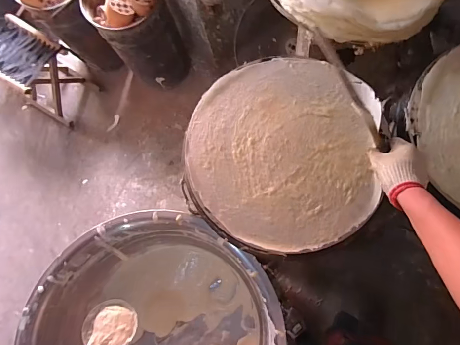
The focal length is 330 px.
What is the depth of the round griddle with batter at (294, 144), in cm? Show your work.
Edges: (183, 148), (374, 148)
True size ≈ 36.4 cm
Apparent size = 374 - 183 = 191 px
Depth = focal length · true size / apparent size = 330 · 36.4 / 191 = 62.9 cm
